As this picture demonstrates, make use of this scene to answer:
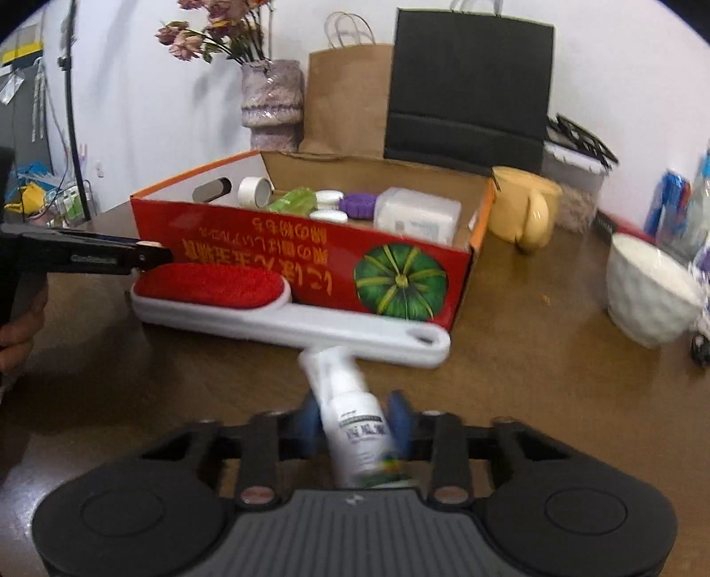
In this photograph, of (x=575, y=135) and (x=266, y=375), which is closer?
(x=266, y=375)

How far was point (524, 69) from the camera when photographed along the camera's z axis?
1.049 feet

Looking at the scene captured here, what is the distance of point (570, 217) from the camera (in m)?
0.419

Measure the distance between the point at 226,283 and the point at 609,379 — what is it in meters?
0.282

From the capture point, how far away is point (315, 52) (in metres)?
0.504

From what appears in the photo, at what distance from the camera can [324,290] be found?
0.224 metres

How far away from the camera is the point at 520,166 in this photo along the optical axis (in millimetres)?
406

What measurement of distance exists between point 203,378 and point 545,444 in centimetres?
18.0

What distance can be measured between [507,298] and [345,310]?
14.1cm

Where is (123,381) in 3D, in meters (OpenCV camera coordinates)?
(-0.152, 0.040, 0.174)

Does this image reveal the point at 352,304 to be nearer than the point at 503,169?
Yes

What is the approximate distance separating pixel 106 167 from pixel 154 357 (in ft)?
5.312

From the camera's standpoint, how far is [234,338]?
0.211 m

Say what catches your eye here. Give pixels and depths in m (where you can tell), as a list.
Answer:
- white bowl (648, 293)
- yellow mug (526, 209): 0.324 m
- red-and-white lint brush (289, 311): 0.201 m
- box (284, 271): 0.231 m
- white spray bottle (355, 426): 0.115 m

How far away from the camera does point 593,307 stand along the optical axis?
25.9 cm

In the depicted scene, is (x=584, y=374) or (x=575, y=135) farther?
(x=575, y=135)

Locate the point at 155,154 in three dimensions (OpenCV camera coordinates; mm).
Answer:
(-728, -602, 926)

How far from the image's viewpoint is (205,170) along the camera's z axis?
346mm
